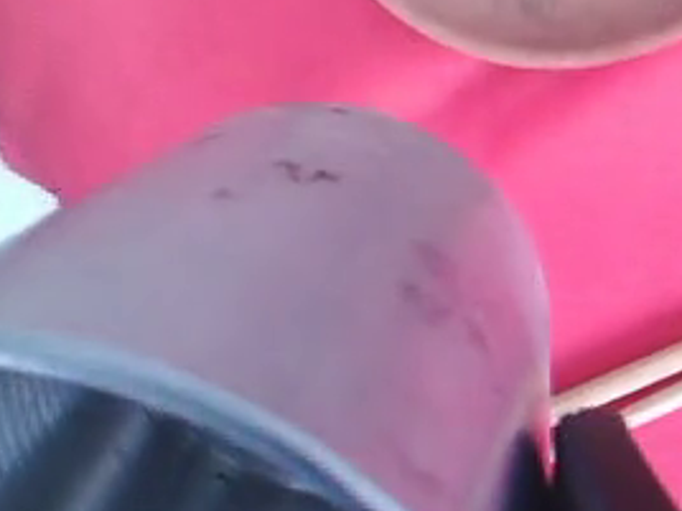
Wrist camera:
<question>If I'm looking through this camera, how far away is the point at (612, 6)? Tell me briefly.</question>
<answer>The depth is 12.6 in.</answer>
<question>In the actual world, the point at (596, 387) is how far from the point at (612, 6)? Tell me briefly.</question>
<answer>Just about 4.0 in.</answer>
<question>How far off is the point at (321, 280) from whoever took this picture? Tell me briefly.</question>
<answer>Depth: 3.9 in.</answer>
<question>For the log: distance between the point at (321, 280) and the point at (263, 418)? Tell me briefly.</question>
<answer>About 0.8 in apart.</answer>
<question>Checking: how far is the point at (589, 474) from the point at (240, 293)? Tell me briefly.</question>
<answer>Roughly 1.3 in in a straight line.</answer>
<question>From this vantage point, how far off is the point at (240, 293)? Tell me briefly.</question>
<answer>Roughly 3.7 in.</answer>
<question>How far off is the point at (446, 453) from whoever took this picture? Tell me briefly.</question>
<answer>I'd estimate 3.6 in.</answer>
